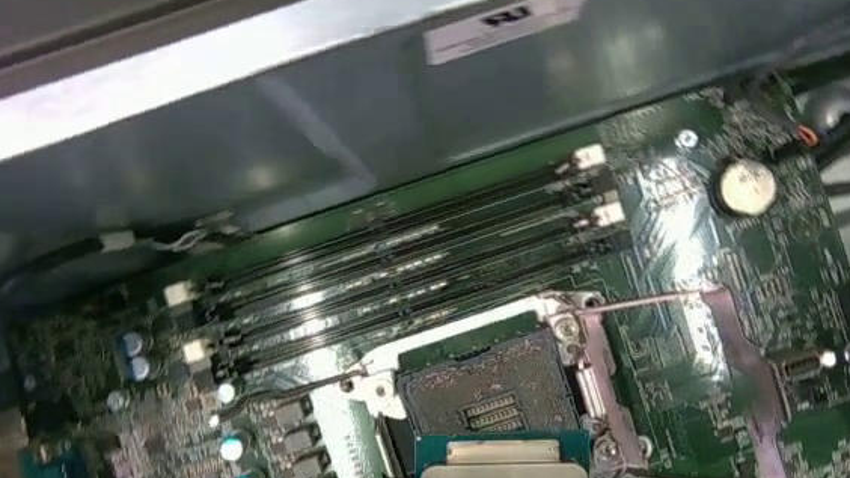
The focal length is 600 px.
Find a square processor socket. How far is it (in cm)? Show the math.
Position in the image: (508, 388)
Edge pixels: (410, 421), (565, 377)
Apparent size = sqrt((565 - 410)^2 + (421 - 377)^2) = 161 px
Physical size: about 5.9 cm
Depth = focal length * physical size / apparent size = 600 * 5.9 / 161 = 22.0 cm
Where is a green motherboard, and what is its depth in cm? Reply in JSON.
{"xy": [278, 312], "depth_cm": 22.0}
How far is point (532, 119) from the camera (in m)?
0.20
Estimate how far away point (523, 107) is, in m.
0.18
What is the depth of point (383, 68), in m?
0.11
